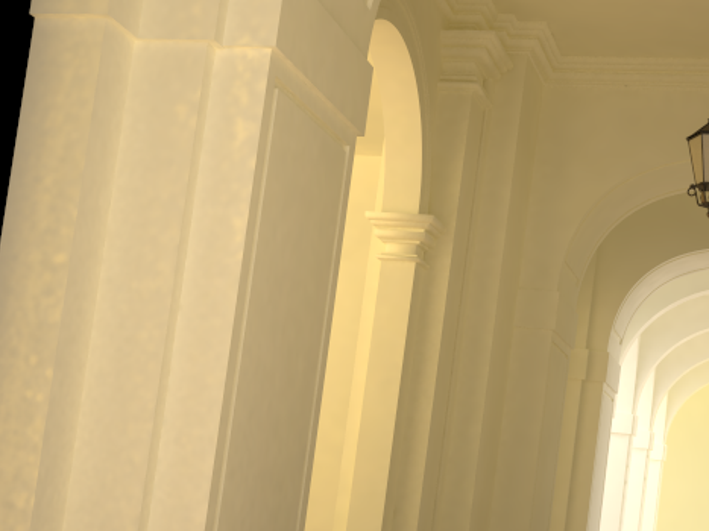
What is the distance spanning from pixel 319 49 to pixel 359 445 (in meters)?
6.26

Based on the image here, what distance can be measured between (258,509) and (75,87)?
232cm

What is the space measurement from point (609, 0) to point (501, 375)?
3988 mm

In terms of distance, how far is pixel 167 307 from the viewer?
6.45 meters

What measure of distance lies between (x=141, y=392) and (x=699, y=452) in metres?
35.4

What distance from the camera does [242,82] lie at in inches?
263

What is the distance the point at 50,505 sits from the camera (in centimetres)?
626

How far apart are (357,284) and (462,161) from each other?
699 cm

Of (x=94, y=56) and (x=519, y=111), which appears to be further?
(x=519, y=111)

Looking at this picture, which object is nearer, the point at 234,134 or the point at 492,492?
the point at 234,134

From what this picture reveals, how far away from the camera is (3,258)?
6429mm

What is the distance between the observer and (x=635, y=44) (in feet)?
47.2

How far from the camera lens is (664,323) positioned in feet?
90.7

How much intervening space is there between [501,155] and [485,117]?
43cm

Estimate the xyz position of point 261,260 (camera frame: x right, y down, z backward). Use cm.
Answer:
(-47, -2, -672)

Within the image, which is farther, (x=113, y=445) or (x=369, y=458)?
(x=369, y=458)

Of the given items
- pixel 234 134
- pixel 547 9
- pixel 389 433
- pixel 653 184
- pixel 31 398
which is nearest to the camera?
pixel 31 398

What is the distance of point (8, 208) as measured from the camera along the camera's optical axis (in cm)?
648

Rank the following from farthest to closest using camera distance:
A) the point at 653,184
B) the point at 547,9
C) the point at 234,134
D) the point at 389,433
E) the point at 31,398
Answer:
the point at 653,184
the point at 547,9
the point at 389,433
the point at 234,134
the point at 31,398

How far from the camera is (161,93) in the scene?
6.70 meters

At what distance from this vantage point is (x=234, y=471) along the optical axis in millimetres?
6550

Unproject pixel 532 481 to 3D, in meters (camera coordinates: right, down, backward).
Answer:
(1.93, 2.35, -14.29)

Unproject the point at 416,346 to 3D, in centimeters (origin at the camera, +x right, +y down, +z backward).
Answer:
(62, 81, -1316)
